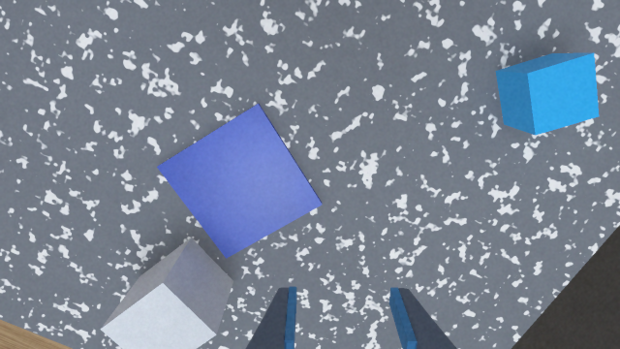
To be level with the tile at (240, 181), the gripper must still advance 5 inches.
To center the spot at (149, 79) on the tool axis, the gripper moves 4 inches to the left and 2 inches up.
The left/right displacement of the cube at (548, 92) relative to the tool tip is 5 inches to the right.
Lining up the fingers on the block at (172, 303) means moving them 3 inches to the left and 3 inches down.
